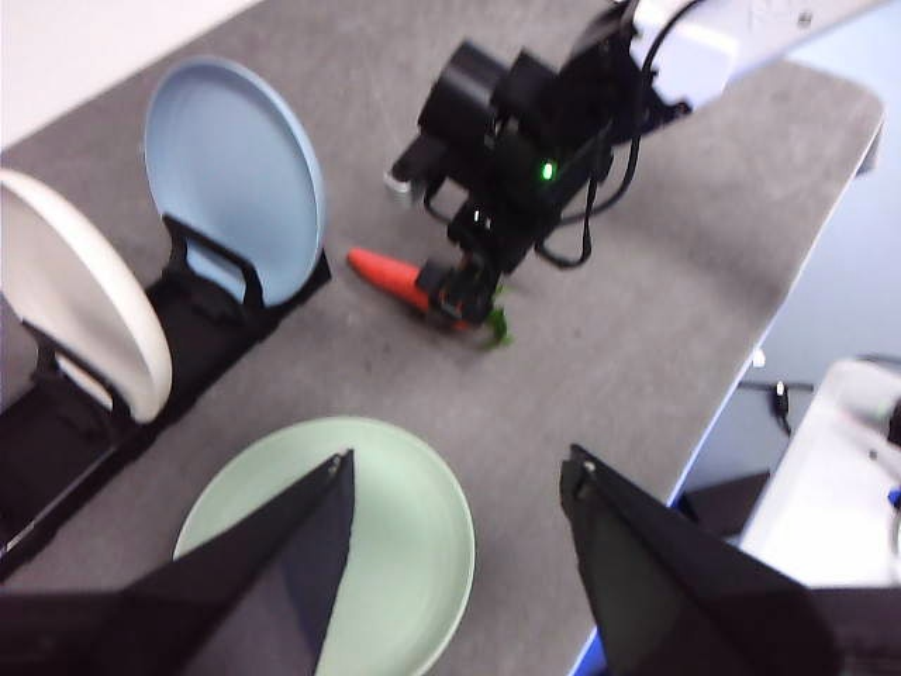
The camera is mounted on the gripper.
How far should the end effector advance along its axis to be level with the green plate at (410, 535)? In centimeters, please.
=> That'd be 26.1 cm.
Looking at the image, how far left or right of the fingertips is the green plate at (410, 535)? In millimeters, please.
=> 36 mm left, approximately.
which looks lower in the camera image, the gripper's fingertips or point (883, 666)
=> Point (883, 666) is lower in the camera image.
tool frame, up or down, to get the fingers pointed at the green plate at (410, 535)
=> You'd move down.
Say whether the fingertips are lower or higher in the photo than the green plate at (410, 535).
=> The fingertips are higher in the photo.
